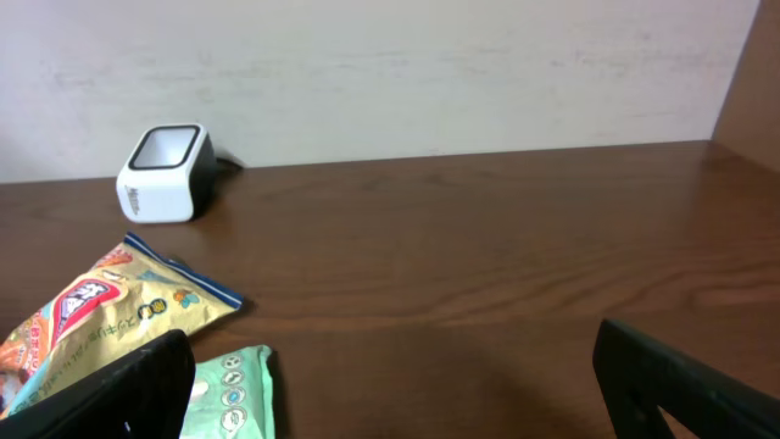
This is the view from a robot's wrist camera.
Seen from the wrist camera, the snack bag at 139,296 is offset from the fingertips by 0.18 metres left.
The snack bag at 139,296 has a depth from the camera of 0.28 metres.
